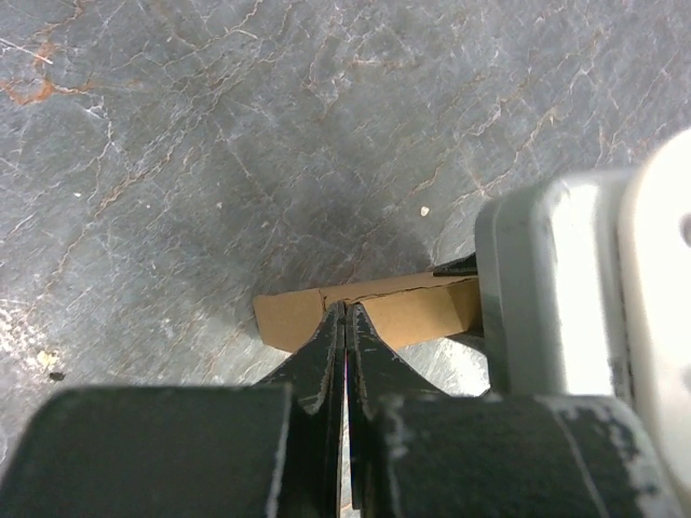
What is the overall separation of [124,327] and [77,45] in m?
0.13

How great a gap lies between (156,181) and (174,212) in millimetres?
17

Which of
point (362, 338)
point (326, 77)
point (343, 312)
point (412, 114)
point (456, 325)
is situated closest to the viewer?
point (362, 338)

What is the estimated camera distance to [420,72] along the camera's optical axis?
28.1 cm

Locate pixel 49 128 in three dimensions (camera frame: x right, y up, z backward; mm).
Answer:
(-132, 57, -183)

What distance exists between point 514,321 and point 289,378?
0.144 feet

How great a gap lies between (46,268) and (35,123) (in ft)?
0.20

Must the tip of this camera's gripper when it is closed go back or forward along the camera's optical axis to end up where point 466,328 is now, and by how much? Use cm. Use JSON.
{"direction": "forward", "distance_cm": 4.4}

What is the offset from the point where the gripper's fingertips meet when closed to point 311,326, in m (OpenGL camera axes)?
(-0.014, -0.007, -0.023)

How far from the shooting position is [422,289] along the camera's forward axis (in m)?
0.18

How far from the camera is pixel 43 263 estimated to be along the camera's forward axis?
0.18 meters

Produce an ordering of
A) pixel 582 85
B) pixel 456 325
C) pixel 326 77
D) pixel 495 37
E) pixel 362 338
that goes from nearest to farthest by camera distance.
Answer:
pixel 362 338 → pixel 456 325 → pixel 326 77 → pixel 495 37 → pixel 582 85

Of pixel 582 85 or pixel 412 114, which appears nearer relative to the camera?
pixel 412 114

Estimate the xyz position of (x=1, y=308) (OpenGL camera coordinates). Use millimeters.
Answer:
(-148, -20, -177)

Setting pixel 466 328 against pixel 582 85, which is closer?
pixel 466 328

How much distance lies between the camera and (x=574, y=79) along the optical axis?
365 mm

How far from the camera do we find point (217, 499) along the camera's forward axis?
29 millimetres

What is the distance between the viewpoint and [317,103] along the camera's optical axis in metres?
0.24

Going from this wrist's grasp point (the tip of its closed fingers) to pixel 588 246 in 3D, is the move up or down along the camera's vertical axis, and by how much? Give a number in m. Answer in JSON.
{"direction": "up", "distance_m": 0.021}

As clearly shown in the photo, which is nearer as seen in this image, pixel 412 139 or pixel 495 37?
pixel 412 139

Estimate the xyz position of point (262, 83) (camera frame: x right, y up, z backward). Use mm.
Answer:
(-49, 96, -229)

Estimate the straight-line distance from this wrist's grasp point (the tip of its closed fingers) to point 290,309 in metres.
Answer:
0.04

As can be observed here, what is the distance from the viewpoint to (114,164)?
196mm

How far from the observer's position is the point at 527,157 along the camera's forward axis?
0.34m

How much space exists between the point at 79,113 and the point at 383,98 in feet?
0.55

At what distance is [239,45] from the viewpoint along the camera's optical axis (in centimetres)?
22.2

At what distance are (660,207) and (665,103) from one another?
0.51 meters
